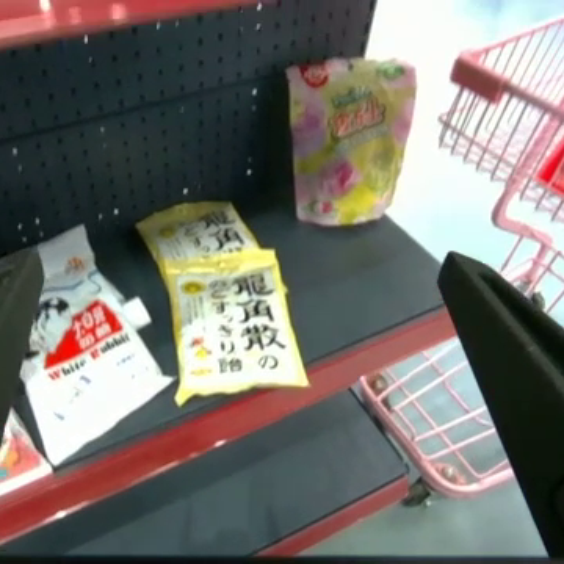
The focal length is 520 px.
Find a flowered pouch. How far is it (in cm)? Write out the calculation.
Location: (351, 93)
Edges: (351, 60), (351, 223)
Size in pixels = 223 - 60 = 163 px
Physical size: about 20.0 cm
Distance = focal length * physical size / size in pixels = 520 * 20.0 / 163 = 63.8 cm
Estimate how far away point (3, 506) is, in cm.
44.4
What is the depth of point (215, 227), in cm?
65.9
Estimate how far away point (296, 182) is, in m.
0.673
